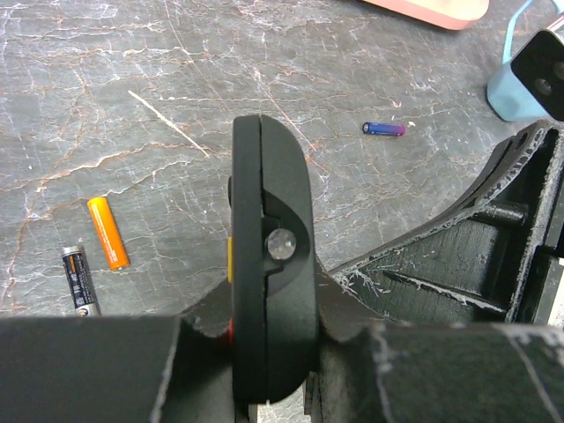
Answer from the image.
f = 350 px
Q1. What distance separates pixel x=379, y=109 from pixel x=219, y=22 in mm? Reply in plain English.
A1. About 162 mm, straight-line.

Q2. Give me the range from the camera to pixel x=504, y=355. In mm, please. Reply in plain English.
A2. 34 mm from the camera.

Q3. How far does the camera sit from pixel x=437, y=189 in mm? Reply in plain English.
A3. It's 328 mm away.

